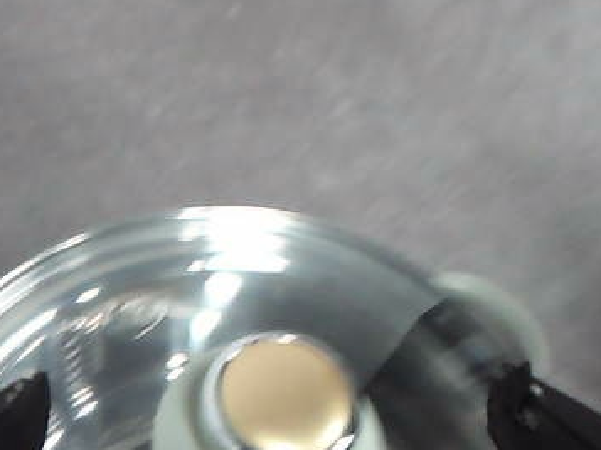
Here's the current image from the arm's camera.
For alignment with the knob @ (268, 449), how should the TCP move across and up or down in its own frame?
left: 1mm / down: 55mm
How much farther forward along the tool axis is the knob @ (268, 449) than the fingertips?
60mm
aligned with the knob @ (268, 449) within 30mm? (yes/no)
no
